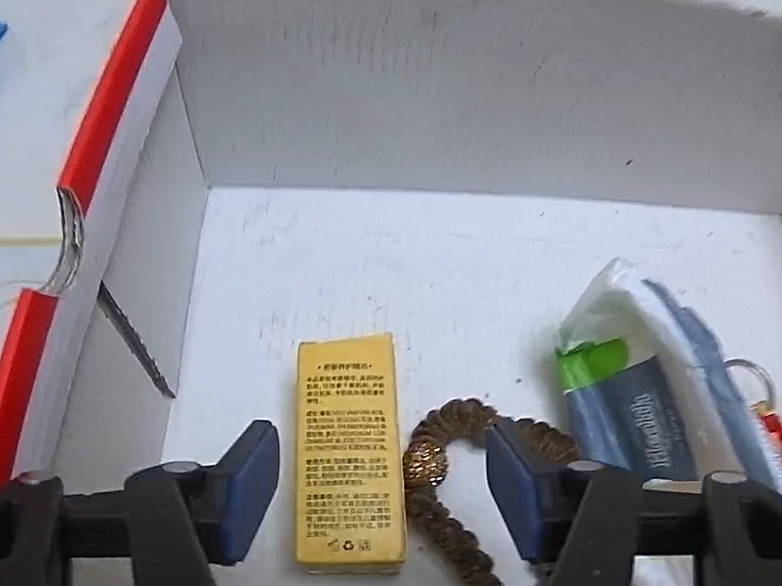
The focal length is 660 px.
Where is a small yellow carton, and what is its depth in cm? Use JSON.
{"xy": [348, 511], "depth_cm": 17.9}
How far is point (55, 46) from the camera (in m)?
0.338
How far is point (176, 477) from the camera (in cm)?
9.9
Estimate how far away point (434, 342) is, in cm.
24.5
